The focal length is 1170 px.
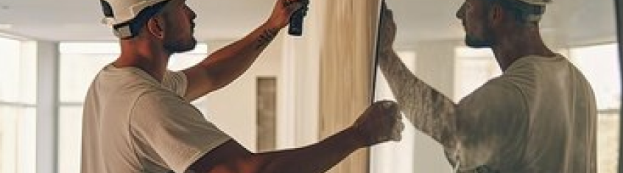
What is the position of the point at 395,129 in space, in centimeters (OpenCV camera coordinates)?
(3, 2, 41)

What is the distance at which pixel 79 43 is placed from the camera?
38.5 feet

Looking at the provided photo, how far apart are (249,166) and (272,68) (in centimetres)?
853

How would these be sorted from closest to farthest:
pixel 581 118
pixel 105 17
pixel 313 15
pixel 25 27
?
pixel 581 118, pixel 313 15, pixel 105 17, pixel 25 27

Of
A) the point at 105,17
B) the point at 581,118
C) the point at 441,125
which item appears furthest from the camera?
the point at 105,17

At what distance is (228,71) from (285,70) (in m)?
0.84

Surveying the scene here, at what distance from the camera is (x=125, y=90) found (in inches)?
37.6

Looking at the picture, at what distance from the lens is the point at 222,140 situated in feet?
2.85

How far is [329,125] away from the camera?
1.68ft

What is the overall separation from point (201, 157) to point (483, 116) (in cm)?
53

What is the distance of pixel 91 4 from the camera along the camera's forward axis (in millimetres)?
7698

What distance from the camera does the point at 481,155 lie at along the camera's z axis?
1.09 feet

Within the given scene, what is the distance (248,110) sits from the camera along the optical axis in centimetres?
1037

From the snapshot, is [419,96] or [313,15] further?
[313,15]

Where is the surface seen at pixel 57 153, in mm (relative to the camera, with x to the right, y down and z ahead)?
(-2535, 668, 11666)

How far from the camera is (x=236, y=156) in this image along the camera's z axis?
0.84 m

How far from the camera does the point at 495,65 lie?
1.03 ft

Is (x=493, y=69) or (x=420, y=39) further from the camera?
(x=420, y=39)

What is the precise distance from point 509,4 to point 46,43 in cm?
1151

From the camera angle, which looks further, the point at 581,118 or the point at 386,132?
the point at 386,132

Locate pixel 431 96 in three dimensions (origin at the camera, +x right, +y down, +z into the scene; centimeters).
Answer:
(4, 0, 37)

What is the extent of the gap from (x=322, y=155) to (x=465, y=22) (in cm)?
19

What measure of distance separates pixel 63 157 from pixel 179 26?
11.0 metres
